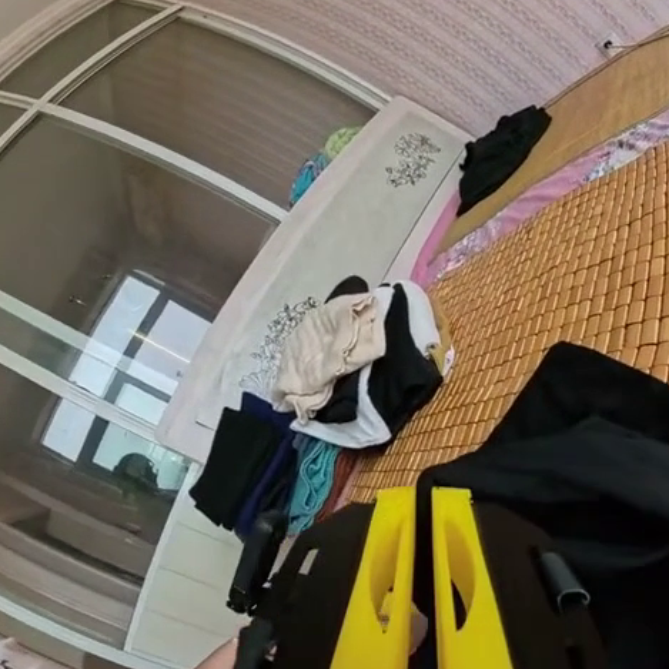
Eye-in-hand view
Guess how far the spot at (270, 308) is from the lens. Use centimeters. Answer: 140.5 cm from the camera.
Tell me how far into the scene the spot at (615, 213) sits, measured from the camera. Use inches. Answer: Roughly 22.9 in from the viewpoint.
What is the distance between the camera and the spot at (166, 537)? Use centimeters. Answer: Maybe 122.6 cm.
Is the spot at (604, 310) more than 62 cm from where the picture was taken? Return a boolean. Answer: False
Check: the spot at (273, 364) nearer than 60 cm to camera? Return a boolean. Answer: False
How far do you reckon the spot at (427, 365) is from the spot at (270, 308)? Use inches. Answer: Just about 30.4 in.
